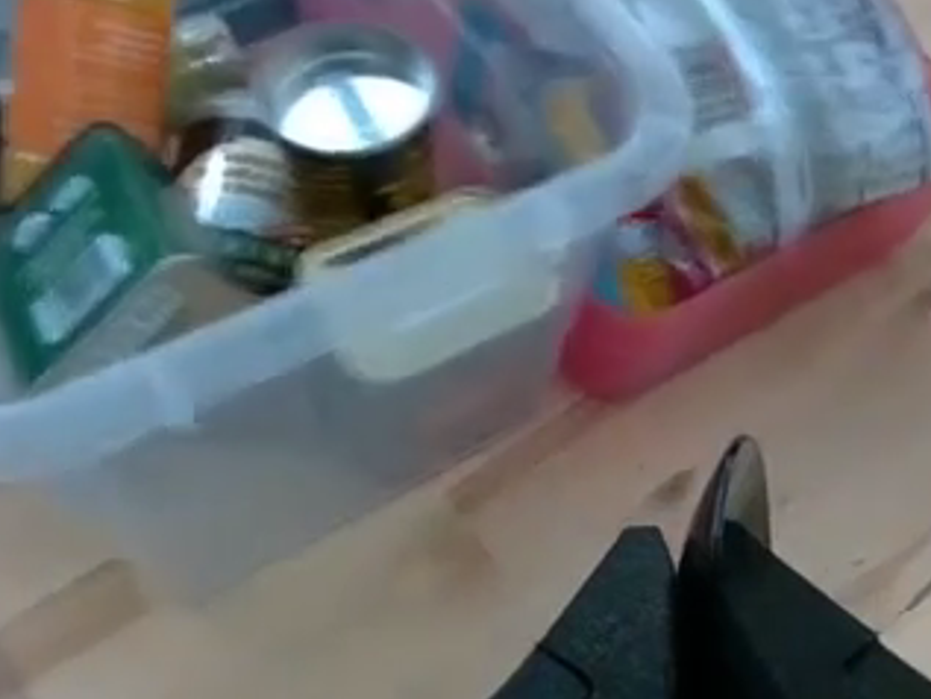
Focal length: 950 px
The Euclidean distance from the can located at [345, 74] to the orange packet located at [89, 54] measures 0.094 m.
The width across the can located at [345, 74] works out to 0.046 m.
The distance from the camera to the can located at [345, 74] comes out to 0.278 m.
